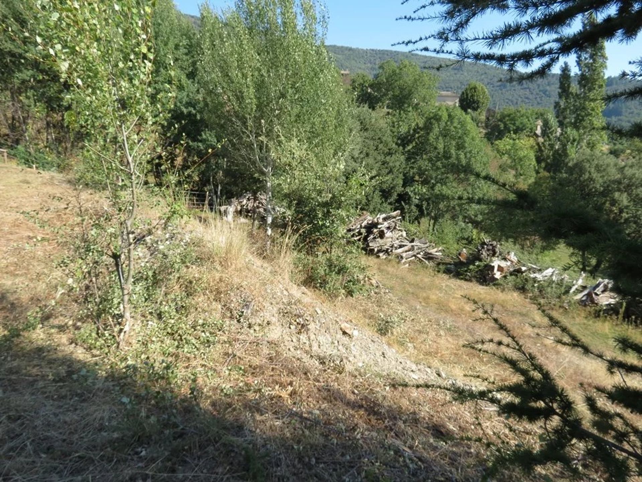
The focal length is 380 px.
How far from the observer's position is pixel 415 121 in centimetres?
2416

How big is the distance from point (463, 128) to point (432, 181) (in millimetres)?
5176

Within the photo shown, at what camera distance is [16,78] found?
1323cm

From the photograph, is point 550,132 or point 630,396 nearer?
point 630,396

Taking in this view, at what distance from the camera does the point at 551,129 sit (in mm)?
28922

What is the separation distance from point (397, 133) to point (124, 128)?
2079cm

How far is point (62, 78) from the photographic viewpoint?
3.22 m

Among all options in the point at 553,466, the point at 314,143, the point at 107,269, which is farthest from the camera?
the point at 314,143

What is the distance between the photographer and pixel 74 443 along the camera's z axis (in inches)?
106

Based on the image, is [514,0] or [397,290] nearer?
[514,0]

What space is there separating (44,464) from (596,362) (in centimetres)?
895

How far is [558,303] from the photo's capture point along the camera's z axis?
11516mm

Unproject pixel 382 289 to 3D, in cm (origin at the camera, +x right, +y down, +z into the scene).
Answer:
(161, 128, 992)

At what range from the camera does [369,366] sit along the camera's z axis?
497cm

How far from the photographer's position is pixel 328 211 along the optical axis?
8578 mm

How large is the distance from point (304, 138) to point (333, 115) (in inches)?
58.6

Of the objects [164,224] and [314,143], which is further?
[314,143]

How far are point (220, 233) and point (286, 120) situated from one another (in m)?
4.65

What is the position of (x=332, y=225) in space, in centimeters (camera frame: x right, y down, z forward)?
(25, -34, 844)

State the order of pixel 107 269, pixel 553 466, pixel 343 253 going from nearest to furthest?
1. pixel 553 466
2. pixel 107 269
3. pixel 343 253

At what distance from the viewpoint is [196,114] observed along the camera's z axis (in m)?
16.0

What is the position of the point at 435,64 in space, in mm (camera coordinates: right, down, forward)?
(744, -1143, 2439)

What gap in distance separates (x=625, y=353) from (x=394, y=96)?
32475 mm
